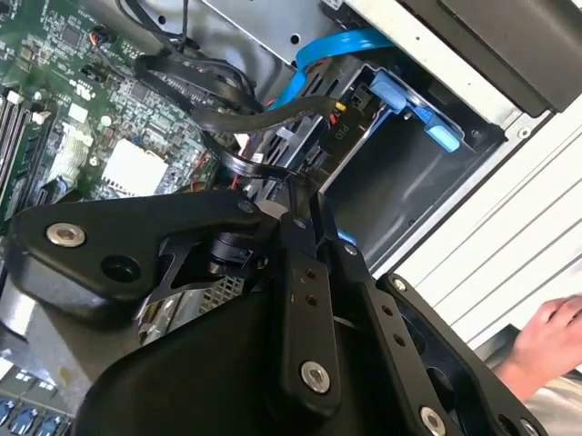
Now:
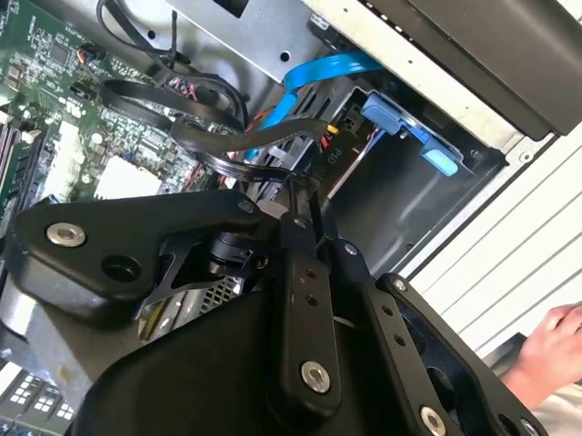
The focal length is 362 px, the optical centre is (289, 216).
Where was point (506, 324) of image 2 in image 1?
[497, 316]
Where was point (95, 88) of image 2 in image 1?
[106, 71]
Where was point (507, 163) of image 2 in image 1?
[507, 139]
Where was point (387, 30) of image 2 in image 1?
[397, 7]
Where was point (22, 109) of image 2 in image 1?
[33, 90]
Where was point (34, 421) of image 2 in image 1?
[39, 399]
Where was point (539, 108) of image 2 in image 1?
[537, 85]
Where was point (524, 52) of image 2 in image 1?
[524, 30]
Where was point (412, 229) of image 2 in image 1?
[414, 206]
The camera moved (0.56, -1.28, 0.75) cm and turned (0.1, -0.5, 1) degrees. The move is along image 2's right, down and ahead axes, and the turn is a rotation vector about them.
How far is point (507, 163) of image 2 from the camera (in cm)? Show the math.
In image 1: (507, 139)
Lens distortion: small
With the camera's turn undone = (507, 139) rotated by (-0.1, 0.5, -1) degrees = (510, 135)
Parallax in y = 135 - 163 = -28 px
Pixels from centre = 135 - 216 = -81 px
Depth = (focal length * move down - pixels from centre * move ahead) / parallax = (362 * (-1.28) - (-81) * 0.75) / (-28) = (-463.36 - (-60.75)) / (-28) = -402.61 / (-28) = 14.4 cm
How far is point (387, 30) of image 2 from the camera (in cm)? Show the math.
In image 1: (397, 7)
Lens distortion: small
With the camera's turn undone = (397, 7) rotated by (-0.1, 0.5, -1) degrees = (397, 5)
Parallax in y = 5 - 30 = -25 px
Pixels from centre = 5 - 216 = -211 px
Depth = (focal length * move down - pixels from centre * move ahead) / parallax = (362 * (-1.28) - (-211) * 0.75) / (-25) = (-463.36 - (-158.25)) / (-25) = -305.11 / (-25) = 12.2 cm
